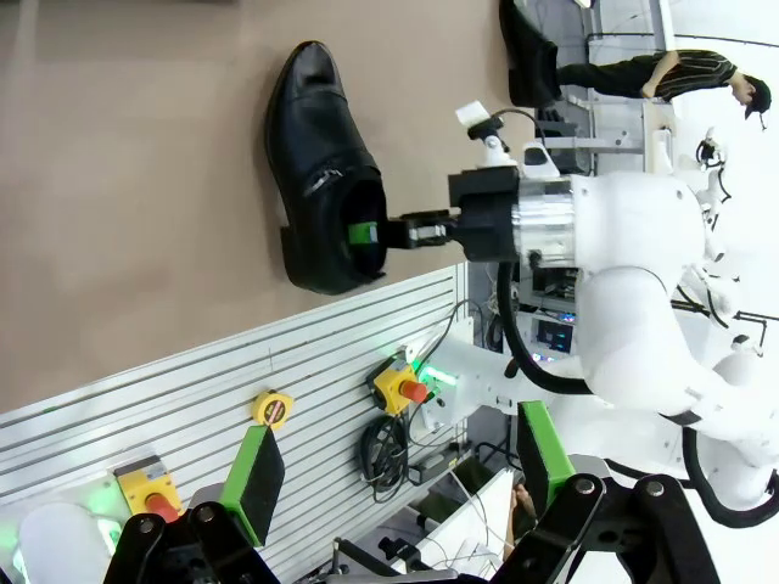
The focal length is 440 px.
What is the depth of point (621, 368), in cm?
30.5
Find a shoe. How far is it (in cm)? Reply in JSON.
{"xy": [323, 167], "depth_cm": 41.0}
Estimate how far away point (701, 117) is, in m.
2.785
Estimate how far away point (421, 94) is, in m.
0.612
